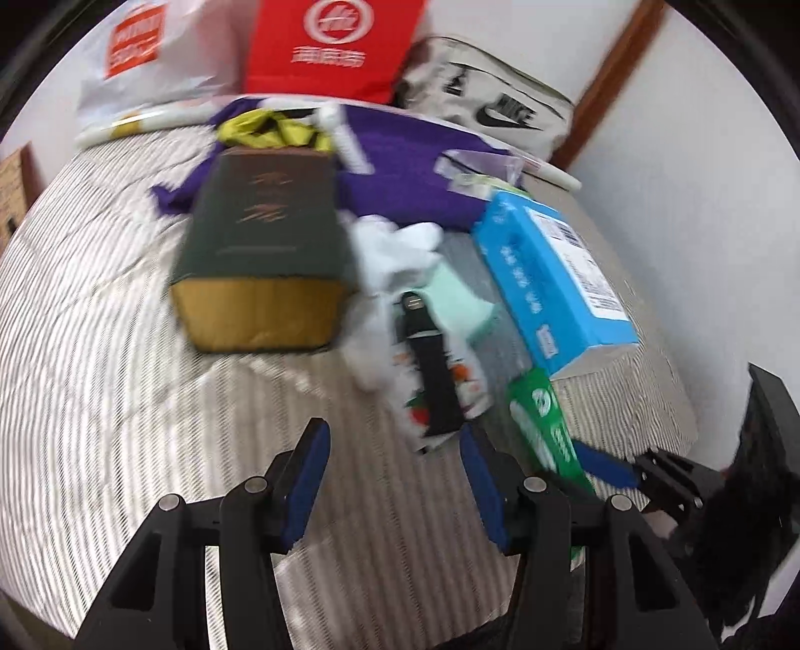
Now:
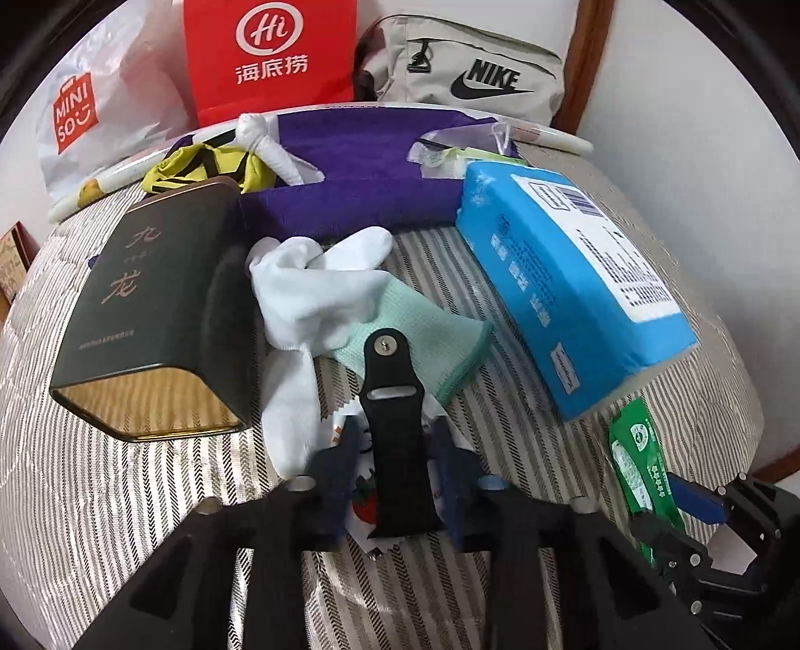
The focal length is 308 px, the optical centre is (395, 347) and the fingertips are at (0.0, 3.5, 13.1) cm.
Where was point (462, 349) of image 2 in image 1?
[478, 319]
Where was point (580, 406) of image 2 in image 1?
[555, 367]
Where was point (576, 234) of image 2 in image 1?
[563, 256]
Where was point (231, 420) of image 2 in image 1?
[323, 339]
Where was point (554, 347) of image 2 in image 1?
[541, 327]
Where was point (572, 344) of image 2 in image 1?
[555, 326]
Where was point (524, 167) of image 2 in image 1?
[531, 201]
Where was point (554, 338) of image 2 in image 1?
[542, 321]
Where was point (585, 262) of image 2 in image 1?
[568, 275]
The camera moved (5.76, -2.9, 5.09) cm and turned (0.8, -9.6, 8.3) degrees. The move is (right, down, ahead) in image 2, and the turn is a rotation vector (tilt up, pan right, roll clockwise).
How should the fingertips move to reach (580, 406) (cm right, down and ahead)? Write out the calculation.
Same point in image 1: (555, 367)
Lens distortion: too large to triangulate
Estimated depth: about 11.9 cm
Right of the camera: about 8.4 cm
Down from the camera: about 2.7 cm
From the fingertips = (right, down, depth) - fingertips = (8.4, 2.7, 11.9) - (0.0, 3.5, 13.1) = (8.4, -0.8, -1.2) cm
Between the fingers? no
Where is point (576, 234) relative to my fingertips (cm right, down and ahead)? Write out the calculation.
Same point in image 1: (563, 256)
Lens distortion: too large to triangulate
Estimated depth: about 12.8 cm
Right of the camera: about 9.1 cm
Down from the camera: about -5.7 cm
From the fingertips = (right, down, depth) - fingertips = (9.1, -5.7, 12.8) - (0.0, 3.5, 13.1) = (9.1, -9.2, -0.3) cm
Between the fingers? no
